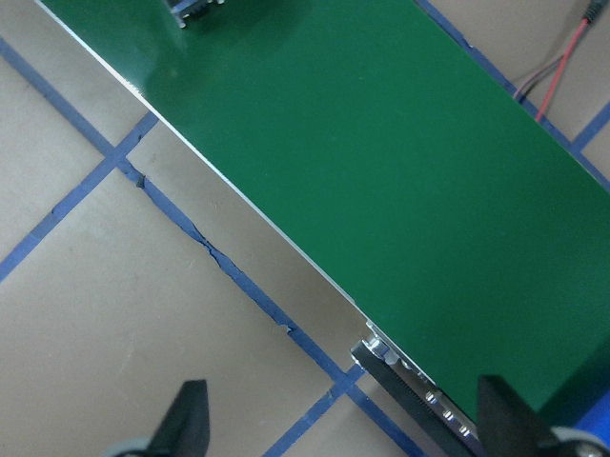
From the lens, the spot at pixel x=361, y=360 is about 11.2 inches away.
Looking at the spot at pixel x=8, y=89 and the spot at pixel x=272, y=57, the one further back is the spot at pixel x=8, y=89.
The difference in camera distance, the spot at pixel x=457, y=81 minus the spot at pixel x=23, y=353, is -3.0 inches.
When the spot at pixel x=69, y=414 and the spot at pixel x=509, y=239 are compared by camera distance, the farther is the spot at pixel x=69, y=414.
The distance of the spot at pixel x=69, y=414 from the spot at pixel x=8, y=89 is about 9.6 inches.
